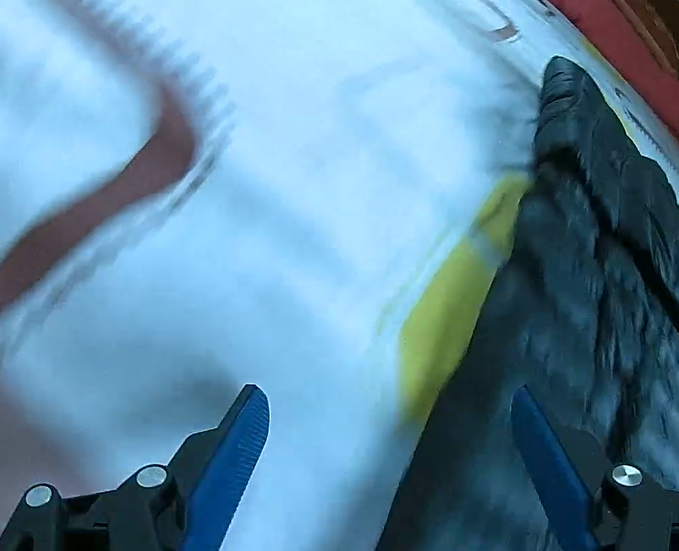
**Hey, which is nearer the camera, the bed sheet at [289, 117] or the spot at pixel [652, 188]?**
the bed sheet at [289, 117]

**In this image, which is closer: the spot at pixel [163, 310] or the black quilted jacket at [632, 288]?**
the spot at pixel [163, 310]

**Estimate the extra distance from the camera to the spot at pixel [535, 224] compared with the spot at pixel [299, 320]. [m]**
0.053 metres

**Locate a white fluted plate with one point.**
no white fluted plate visible

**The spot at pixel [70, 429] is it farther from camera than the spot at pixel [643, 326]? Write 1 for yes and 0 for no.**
0

